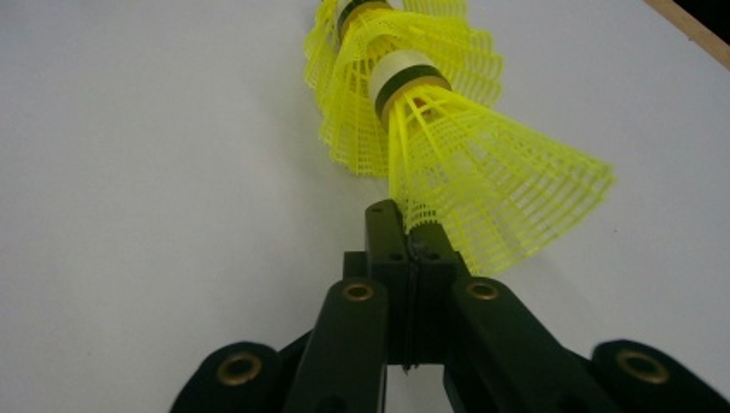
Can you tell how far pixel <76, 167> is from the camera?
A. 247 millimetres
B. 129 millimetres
B

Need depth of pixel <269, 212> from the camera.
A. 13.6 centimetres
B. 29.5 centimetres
A

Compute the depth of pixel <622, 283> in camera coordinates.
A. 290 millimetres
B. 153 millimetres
B

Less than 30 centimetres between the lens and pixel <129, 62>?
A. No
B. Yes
B

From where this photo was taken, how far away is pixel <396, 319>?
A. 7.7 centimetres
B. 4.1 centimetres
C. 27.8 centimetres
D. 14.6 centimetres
A

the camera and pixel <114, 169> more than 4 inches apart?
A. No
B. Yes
B

